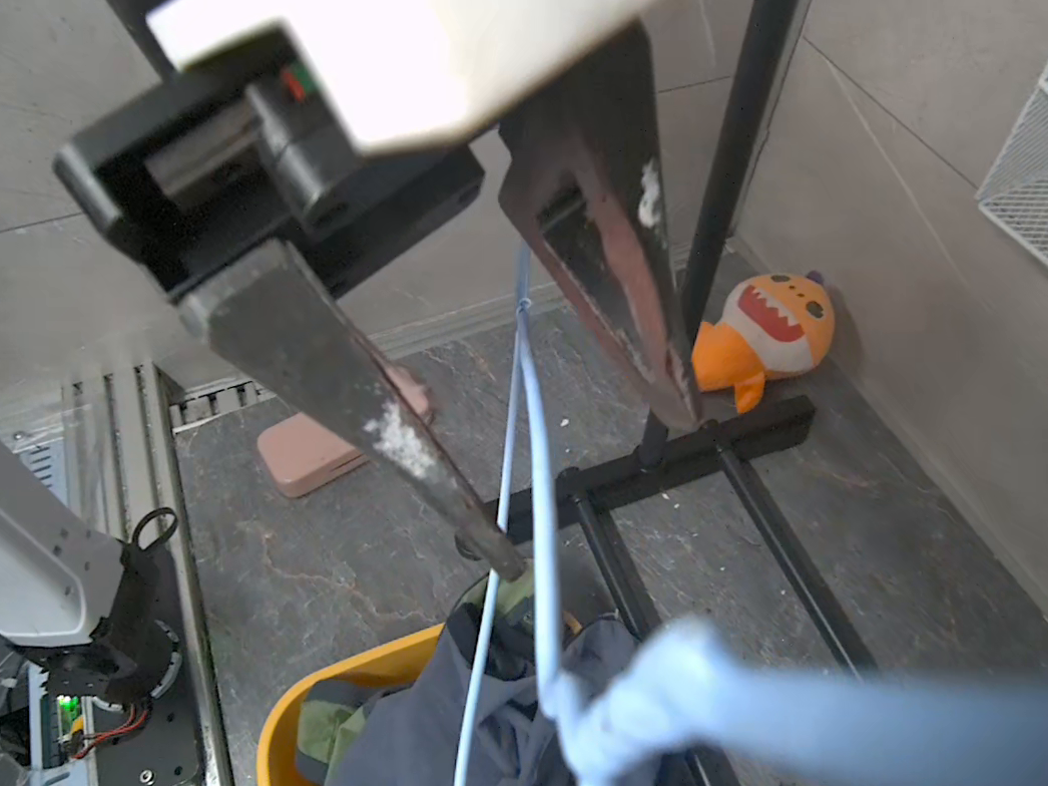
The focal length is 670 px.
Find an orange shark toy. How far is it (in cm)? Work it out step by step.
Position in the image: (770, 339)
Opposite edges: (732, 291), (789, 376)
Apparent span = √((789 - 732)² + (376 - 291)²) = 102 px
True span ≈ 10.7 cm
Depth = focal length × true span / apparent span = 670 × 10.7 / 102 = 70.3 cm
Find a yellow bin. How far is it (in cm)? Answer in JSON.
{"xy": [390, 665], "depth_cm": 51.0}
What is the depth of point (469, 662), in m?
0.447
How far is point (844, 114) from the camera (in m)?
0.710
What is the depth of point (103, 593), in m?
0.444
